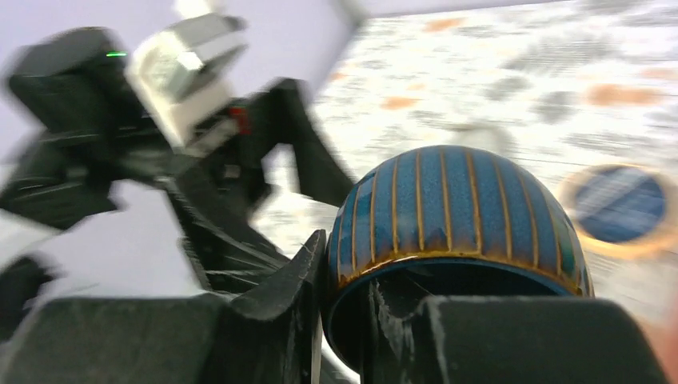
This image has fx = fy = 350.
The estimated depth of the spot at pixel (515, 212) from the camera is 3.6 inches.
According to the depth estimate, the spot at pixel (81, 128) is 8.9 inches from the camera.
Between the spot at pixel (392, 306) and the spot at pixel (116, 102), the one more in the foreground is the spot at pixel (392, 306).
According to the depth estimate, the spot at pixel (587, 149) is 17.7 inches from the camera.
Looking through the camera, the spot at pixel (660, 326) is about 1.3 inches away.
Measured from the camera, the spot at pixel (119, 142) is 9.6 inches away.
